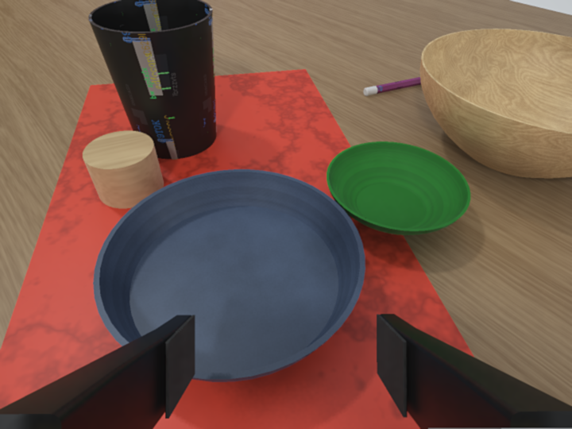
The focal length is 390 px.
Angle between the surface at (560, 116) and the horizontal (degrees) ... 42
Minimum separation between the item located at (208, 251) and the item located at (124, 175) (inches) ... 1
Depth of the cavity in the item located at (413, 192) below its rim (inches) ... 1
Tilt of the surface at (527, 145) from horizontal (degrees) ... 71
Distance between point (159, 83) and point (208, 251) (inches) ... 5
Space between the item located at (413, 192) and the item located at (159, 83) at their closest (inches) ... 4
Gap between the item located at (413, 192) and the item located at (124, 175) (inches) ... 5
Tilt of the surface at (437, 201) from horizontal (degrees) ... 37
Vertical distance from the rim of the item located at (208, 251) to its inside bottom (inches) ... 1
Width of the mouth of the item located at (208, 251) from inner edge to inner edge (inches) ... 6
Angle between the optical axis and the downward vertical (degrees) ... 46
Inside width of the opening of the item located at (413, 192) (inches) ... 4
